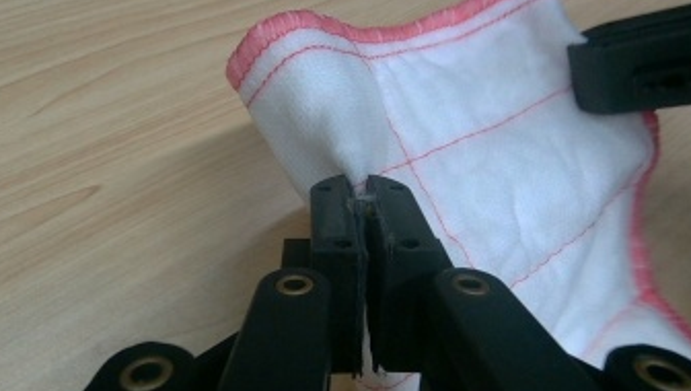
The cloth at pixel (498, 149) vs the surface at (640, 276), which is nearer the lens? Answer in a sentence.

Between the surface at (640, 276) and the cloth at pixel (498, 149), the nearer to the camera turns out to be the cloth at pixel (498, 149).

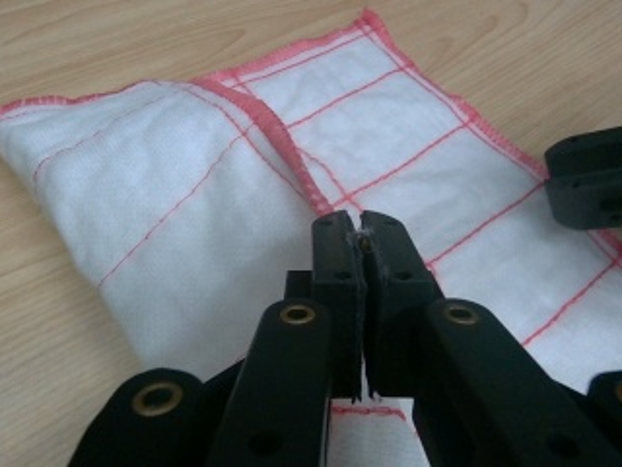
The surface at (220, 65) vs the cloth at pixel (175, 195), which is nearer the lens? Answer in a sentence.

Between the cloth at pixel (175, 195) and the surface at (220, 65), the nearer to the camera turns out to be the cloth at pixel (175, 195).

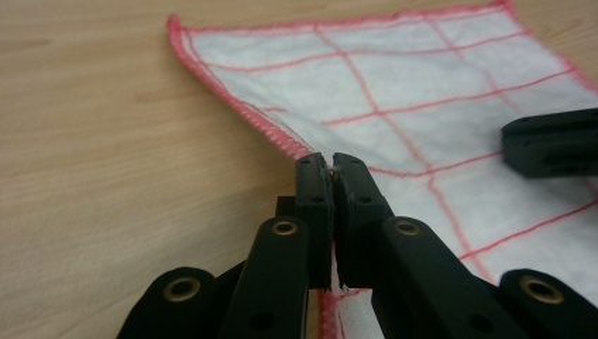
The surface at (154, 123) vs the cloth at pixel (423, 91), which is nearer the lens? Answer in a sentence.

Between the cloth at pixel (423, 91) and the surface at (154, 123), the nearer to the camera turns out to be the surface at (154, 123).

